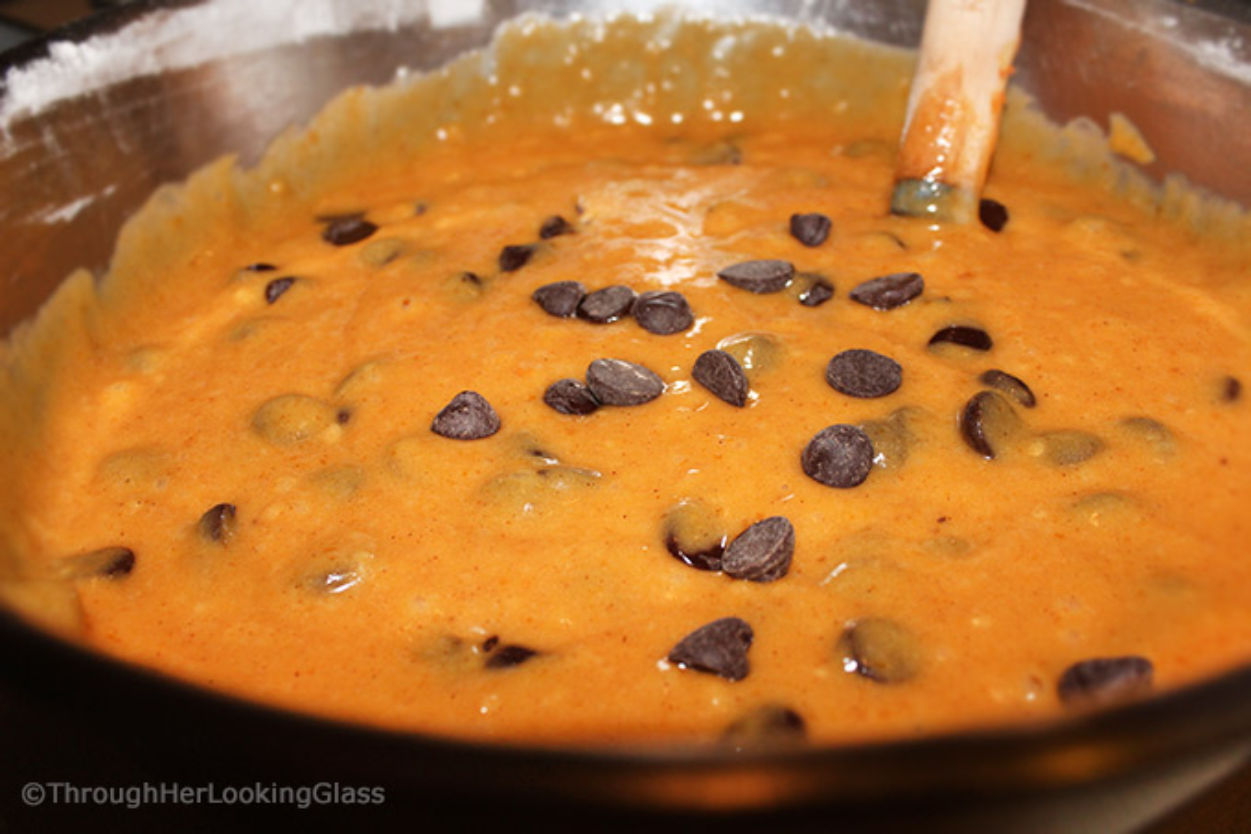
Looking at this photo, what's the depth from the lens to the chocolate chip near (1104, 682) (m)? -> Close to 0.184 m.
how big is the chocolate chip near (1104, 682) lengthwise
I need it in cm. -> Probably 1.0 cm.
